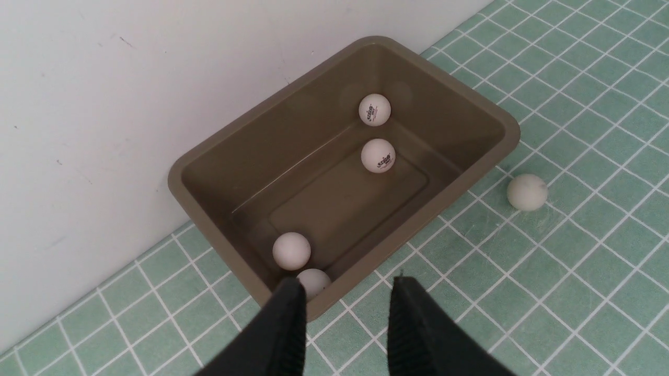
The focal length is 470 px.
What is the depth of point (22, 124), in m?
0.359
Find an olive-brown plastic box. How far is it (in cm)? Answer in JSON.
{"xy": [273, 179], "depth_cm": 57.4}
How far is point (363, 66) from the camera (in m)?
0.564
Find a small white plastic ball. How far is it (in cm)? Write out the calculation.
Pixel: (375, 105)
Edge pixels: (374, 93), (374, 126)
Size in the image = 126 - 93 = 33 px
Actual size ~ 4.0 cm
Depth = focal length * actual size / size in the image = 470 * 4.0 / 33 = 57.0 cm
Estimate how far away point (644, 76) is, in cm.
62.9
